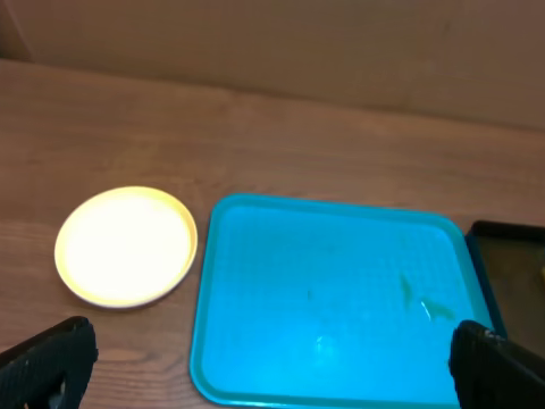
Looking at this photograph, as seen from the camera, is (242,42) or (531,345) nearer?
(531,345)

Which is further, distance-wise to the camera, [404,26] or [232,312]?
[404,26]

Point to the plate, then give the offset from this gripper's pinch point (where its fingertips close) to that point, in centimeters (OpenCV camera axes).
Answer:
(126, 245), offset (-20.7, 2.5, 42.9)

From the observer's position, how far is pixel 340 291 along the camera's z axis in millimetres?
525

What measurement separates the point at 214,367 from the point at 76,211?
0.935ft

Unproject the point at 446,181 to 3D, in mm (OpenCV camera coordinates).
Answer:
(329, -44, 692)

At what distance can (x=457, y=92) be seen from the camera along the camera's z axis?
756 mm

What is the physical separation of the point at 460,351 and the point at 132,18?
74.6 cm

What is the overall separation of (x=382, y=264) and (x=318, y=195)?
15.4 centimetres

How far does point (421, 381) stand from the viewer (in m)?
0.464

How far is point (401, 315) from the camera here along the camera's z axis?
1.689 feet

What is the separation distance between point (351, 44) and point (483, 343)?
2.262ft

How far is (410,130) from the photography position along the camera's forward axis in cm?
76.8

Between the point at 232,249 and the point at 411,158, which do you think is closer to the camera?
the point at 232,249

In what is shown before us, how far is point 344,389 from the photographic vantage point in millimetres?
448

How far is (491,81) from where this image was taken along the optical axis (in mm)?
730

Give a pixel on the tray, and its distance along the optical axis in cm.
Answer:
(328, 283), 53.0 cm

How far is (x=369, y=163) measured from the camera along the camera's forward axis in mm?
694

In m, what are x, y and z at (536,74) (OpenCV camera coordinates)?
(0.517, -0.254, 0.713)
